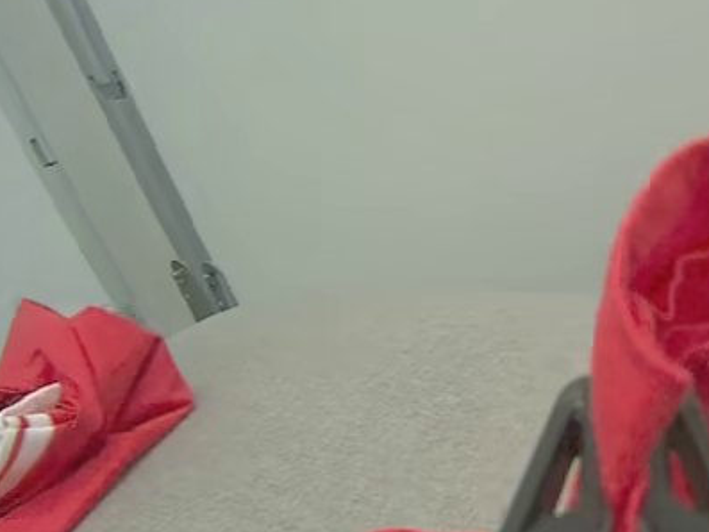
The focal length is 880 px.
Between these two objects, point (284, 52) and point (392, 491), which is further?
point (284, 52)

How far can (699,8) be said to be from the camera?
2.194ft

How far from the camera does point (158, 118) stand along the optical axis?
122.3 cm

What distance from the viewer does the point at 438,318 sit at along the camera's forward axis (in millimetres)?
543

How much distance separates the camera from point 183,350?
649 mm

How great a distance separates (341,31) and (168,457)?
1.849ft

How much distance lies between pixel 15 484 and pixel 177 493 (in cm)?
8.5

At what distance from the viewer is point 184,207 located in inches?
50.42

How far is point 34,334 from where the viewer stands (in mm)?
554

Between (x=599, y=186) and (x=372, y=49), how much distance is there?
273 mm

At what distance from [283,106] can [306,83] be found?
54 mm

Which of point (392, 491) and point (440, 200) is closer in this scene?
point (392, 491)

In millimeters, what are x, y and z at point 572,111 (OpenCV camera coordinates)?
(196, -142, 794)

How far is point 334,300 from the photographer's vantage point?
2.106 ft

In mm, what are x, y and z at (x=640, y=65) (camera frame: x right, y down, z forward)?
(238, -172, 724)

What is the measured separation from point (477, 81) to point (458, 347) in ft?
1.406

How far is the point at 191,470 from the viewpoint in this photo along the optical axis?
0.468 meters

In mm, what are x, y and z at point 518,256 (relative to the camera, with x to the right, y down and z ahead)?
(170, -11, 917)

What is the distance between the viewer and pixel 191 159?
3.992 feet

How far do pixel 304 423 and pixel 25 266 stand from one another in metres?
0.793
